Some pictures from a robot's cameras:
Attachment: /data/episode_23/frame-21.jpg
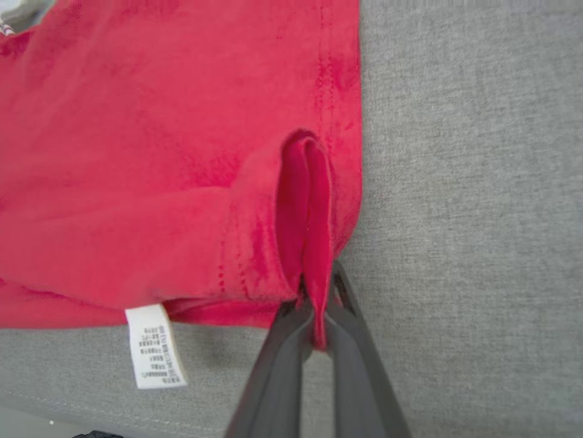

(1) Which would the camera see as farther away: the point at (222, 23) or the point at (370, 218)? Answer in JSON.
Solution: {"estimate": "point at (222, 23)"}
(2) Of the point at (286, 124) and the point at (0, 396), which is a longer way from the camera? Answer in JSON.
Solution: {"estimate": "point at (0, 396)"}
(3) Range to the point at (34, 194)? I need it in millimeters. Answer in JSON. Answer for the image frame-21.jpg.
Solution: {"estimate_mm": 169}
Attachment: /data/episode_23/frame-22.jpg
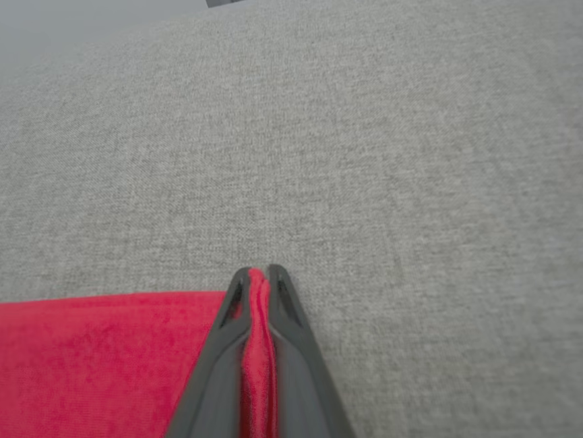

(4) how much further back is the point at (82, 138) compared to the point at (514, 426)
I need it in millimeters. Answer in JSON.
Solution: {"estimate_mm": 69}
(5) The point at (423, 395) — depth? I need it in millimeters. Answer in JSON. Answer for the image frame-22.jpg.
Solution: {"estimate_mm": 74}
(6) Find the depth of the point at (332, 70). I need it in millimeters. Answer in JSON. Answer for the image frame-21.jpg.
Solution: {"estimate_mm": 119}
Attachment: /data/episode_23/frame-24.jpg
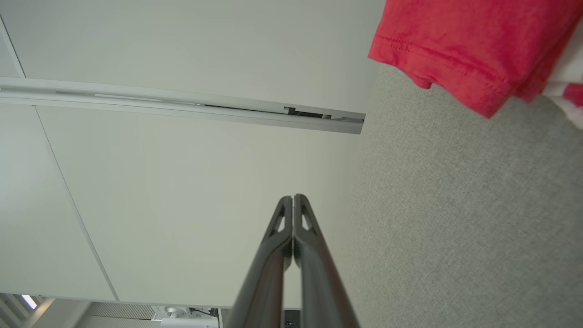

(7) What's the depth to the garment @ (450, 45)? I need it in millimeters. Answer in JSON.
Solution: {"estimate_mm": 124}
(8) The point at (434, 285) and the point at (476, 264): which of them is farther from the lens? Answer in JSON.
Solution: {"estimate": "point at (434, 285)"}
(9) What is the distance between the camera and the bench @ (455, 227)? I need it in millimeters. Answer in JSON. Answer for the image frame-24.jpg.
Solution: {"estimate_mm": 164}
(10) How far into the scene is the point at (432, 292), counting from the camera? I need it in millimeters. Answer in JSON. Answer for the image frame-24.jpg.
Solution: {"estimate_mm": 179}
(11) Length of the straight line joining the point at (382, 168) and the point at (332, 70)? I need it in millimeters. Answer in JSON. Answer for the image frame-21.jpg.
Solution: {"estimate_mm": 45}
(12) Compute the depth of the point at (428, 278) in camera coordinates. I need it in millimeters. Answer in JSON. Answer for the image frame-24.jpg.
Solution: {"estimate_mm": 185}
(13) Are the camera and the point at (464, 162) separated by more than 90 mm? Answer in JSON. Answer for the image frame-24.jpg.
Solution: {"estimate": true}
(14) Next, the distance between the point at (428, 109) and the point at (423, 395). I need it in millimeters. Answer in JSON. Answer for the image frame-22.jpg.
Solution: {"estimate_mm": 90}
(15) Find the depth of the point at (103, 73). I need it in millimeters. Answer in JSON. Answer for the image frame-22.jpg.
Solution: {"estimate_mm": 175}
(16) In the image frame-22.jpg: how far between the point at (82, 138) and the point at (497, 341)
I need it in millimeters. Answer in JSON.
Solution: {"estimate_mm": 164}
